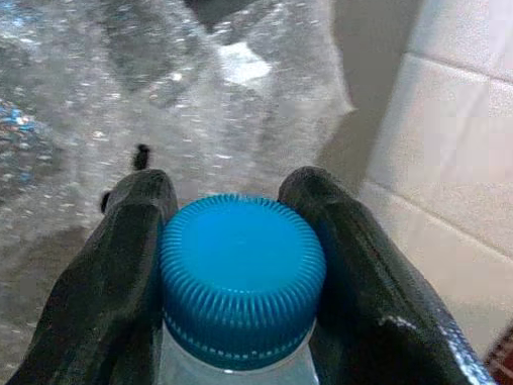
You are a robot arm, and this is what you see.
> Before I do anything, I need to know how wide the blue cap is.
Around 2.6 centimetres
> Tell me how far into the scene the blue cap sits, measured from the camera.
Around 6.8 centimetres
